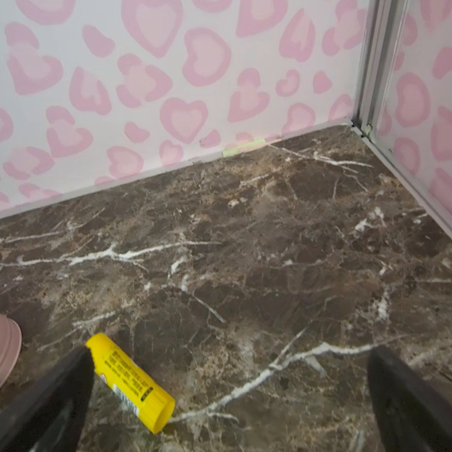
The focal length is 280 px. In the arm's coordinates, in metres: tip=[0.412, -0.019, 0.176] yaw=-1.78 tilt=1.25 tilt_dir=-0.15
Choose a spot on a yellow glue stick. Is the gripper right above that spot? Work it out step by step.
Yellow glue stick: pixel (136, 389)
Where the gripper would land: (270, 440)
Gap right in the picture ≈ -0.105 m
Gap up in the picture ≈ 0.029 m
Picture right, in the arm's axes = (cos(yaw), sin(yaw)) = (cos(-1.78), sin(-1.78)) = (-0.208, -0.978)
Picture up, in the arm's axes = (-sin(yaw), cos(yaw)) = (0.978, -0.208)
Move = gap right × picture right + gap up × picture up = -0.105 × (-0.208, -0.978) + 0.029 × (0.978, -0.208) = (0.050, 0.097) m
Target = tip + move = (0.412, -0.019) + (0.050, 0.097) = (0.462, 0.078) m
Distance to move = √(0.050² + 0.097²) = 0.109 m
Lined up (within 0.02 m)? 0.109 ≥ 0.02, so no
